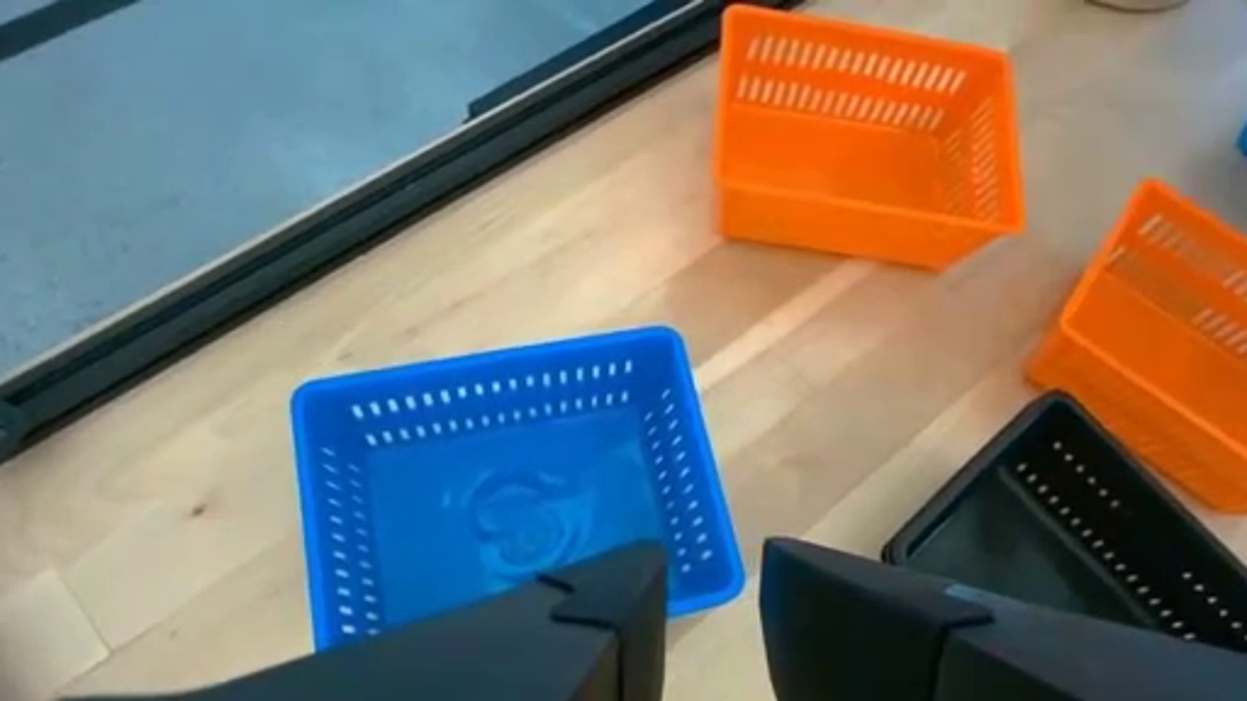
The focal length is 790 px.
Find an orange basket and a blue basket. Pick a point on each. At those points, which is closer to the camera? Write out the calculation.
Orange basket: at (1228, 366), depth ≈ 45.4 cm
Blue basket: at (502, 461), depth ≈ 36.7 cm
Compare the depths: 36.7 < 45.4
Answer: blue basket
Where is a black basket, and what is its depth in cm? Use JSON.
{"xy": [1050, 526], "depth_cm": 39.0}
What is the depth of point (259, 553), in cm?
33.9
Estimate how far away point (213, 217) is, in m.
1.213
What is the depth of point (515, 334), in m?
0.393
